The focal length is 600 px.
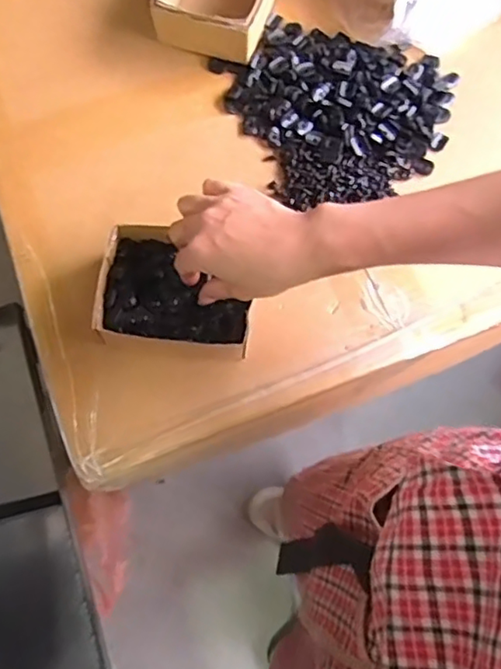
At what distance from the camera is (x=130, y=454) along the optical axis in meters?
0.498

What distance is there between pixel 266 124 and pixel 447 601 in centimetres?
44.1

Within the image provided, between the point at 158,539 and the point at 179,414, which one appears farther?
the point at 158,539

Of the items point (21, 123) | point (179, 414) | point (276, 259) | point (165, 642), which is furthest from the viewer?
point (165, 642)

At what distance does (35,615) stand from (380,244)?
521 millimetres

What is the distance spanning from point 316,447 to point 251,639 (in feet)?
1.318

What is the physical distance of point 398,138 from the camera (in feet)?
1.892

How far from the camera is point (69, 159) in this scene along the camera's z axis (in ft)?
1.826

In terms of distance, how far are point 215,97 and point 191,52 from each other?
0.056m

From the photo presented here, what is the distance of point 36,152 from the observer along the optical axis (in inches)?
21.86

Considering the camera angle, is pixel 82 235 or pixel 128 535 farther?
pixel 128 535

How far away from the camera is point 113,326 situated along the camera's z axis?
49.0cm

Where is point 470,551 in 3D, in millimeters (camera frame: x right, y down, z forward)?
(99, 97, 288)

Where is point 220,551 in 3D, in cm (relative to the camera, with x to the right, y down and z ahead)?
(-6.4, 44.5, 128.7)

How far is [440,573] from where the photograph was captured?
29.6cm

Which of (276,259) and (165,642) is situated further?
(165,642)

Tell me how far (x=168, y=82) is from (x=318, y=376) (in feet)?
1.077

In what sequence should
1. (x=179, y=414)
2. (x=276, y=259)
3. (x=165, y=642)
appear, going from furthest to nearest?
(x=165, y=642) > (x=179, y=414) > (x=276, y=259)

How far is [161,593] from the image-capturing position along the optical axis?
4.076 feet

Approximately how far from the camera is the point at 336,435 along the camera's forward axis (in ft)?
4.416

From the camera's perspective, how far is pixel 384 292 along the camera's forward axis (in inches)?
21.71

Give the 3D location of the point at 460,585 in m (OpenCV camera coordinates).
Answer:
(0.095, 0.113, 0.290)

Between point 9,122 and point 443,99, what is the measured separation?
0.433m
